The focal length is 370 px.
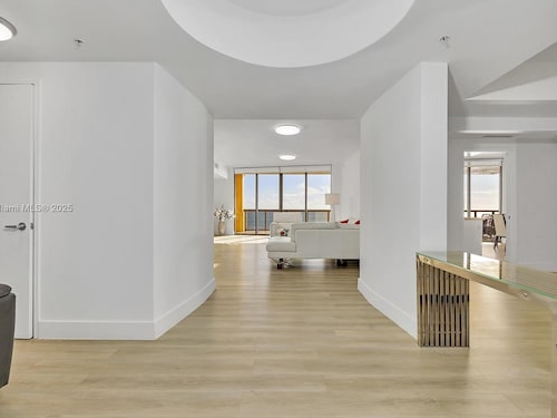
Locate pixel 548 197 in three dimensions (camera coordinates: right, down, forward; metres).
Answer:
(4.42, -0.18, 5.89)

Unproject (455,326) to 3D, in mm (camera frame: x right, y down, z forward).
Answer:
(1320, 873, 2706)

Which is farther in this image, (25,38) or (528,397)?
(25,38)

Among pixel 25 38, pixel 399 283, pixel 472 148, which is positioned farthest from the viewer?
pixel 472 148

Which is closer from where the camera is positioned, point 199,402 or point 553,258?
point 199,402

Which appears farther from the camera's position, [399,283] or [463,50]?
[399,283]

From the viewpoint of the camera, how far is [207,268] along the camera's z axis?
14.1ft

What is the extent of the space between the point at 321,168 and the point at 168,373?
1051 centimetres

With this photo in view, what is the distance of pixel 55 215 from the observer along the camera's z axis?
295 cm

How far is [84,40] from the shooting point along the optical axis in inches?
102

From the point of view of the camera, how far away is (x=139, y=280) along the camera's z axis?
116 inches

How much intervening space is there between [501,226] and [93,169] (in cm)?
978

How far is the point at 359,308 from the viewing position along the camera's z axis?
12.2 ft

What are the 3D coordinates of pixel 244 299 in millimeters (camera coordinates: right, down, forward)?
(-377, 1009, 4107)

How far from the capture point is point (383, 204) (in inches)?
144

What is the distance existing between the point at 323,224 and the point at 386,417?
4.54 metres

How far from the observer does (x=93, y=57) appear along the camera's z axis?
2837 millimetres

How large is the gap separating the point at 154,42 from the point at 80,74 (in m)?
0.77

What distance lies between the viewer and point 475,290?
441 cm

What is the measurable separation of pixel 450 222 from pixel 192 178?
4010mm

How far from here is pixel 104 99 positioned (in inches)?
115

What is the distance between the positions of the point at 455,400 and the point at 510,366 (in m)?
0.70

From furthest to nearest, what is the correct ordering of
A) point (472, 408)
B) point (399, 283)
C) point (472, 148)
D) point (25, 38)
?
point (472, 148)
point (399, 283)
point (25, 38)
point (472, 408)
